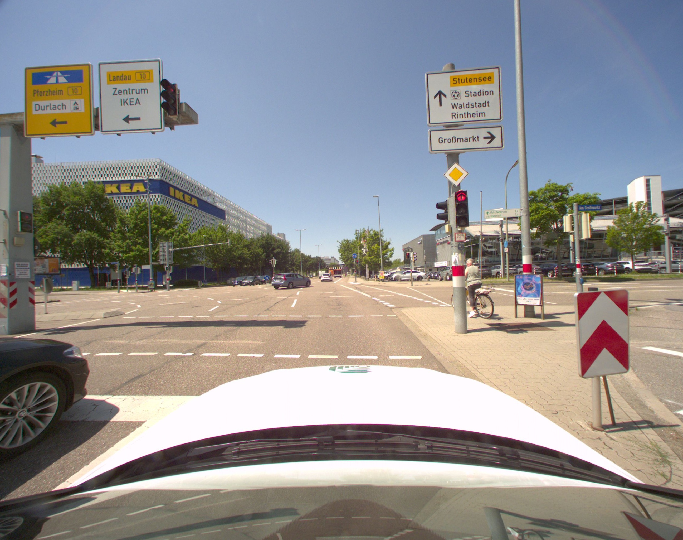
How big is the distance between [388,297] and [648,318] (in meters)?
9.11

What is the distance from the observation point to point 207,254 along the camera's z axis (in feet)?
175

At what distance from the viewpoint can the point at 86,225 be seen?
44.4m

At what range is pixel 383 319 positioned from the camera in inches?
305

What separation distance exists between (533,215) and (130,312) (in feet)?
85.0

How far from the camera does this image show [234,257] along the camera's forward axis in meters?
54.5

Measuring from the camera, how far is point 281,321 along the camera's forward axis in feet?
25.4

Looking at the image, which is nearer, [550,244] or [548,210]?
[548,210]

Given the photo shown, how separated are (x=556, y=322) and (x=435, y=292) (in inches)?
341

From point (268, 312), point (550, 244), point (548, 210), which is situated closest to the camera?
point (268, 312)

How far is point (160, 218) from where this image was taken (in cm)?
4649

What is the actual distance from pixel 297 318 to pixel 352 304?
3602 millimetres

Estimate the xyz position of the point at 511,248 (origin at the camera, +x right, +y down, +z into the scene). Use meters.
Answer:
(37.16, -4.42, 57.39)

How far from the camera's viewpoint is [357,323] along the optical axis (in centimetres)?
721

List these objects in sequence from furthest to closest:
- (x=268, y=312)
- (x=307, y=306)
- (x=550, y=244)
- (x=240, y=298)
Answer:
(x=550, y=244) → (x=240, y=298) → (x=307, y=306) → (x=268, y=312)

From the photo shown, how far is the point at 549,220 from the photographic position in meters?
18.8

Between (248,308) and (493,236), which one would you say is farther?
(493,236)

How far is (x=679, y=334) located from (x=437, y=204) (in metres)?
5.54

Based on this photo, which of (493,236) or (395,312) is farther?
(493,236)

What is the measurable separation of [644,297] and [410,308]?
9988 millimetres

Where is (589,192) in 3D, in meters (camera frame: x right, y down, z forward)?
(17.68, -5.45, 18.55)

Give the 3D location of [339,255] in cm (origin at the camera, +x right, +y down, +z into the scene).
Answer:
(-174, -332, 6585)

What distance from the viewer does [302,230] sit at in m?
51.2
